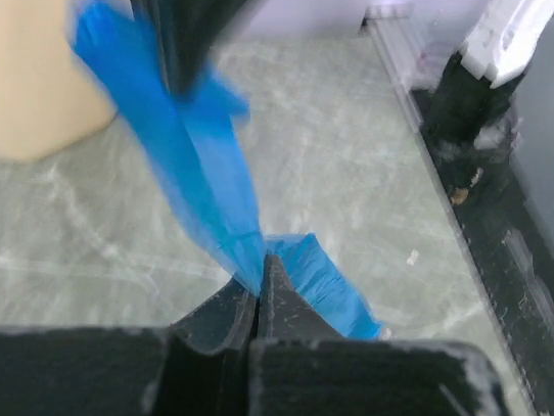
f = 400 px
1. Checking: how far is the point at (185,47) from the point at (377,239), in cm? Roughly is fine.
39
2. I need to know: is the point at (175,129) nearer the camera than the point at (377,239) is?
Yes.
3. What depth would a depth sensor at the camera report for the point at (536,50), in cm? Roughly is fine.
70
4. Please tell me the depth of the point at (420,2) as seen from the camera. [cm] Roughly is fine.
74
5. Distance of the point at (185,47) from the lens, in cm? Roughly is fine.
16
